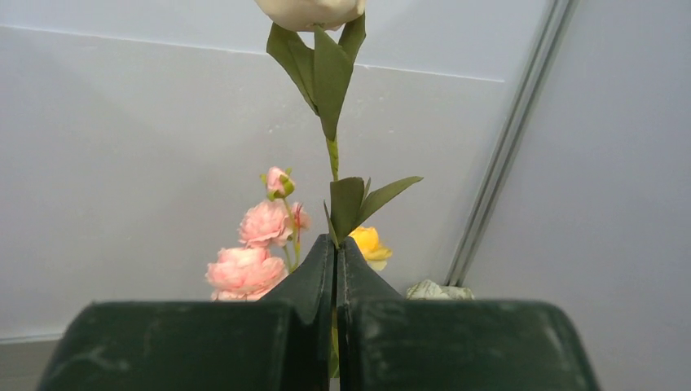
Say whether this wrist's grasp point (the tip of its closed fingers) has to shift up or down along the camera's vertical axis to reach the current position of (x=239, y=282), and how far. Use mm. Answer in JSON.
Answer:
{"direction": "down", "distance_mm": 58}

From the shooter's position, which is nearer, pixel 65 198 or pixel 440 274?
pixel 65 198

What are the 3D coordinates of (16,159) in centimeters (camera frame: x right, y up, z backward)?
(-51.3, 6.4, -55.0)

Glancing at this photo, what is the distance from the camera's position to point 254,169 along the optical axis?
63.4cm

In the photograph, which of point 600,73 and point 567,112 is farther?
point 567,112

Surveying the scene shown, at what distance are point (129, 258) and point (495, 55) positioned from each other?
0.774 meters

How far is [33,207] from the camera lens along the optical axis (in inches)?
23.24

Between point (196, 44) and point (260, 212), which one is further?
point (196, 44)

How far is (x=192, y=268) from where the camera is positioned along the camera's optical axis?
0.716 metres

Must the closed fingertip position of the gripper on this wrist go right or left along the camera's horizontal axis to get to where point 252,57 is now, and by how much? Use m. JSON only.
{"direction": "left", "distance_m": 0.135}

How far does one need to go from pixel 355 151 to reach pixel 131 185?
1.304ft

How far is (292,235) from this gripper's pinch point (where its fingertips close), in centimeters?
22.6

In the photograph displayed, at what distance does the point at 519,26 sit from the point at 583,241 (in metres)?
0.370

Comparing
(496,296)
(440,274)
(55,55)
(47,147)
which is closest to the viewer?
(55,55)

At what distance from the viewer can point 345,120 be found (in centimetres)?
61.7

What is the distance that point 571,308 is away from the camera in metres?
0.565

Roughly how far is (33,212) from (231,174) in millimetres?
339

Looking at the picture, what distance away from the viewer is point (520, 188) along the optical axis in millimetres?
679

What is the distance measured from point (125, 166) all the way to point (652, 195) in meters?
0.777

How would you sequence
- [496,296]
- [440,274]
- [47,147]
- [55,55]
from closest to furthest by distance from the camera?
[55,55]
[47,147]
[496,296]
[440,274]

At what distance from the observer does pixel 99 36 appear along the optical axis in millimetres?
495

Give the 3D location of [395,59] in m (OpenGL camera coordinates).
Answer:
(0.090, 0.234, -0.583)

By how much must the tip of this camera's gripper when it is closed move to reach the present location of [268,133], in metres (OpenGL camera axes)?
(-0.123, 0.132, -0.458)

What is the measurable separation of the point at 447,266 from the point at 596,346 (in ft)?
1.192

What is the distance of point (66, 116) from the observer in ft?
1.756

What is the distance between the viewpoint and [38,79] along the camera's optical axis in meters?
0.506

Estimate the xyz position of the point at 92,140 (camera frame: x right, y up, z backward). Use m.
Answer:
(-0.399, 0.095, -0.559)
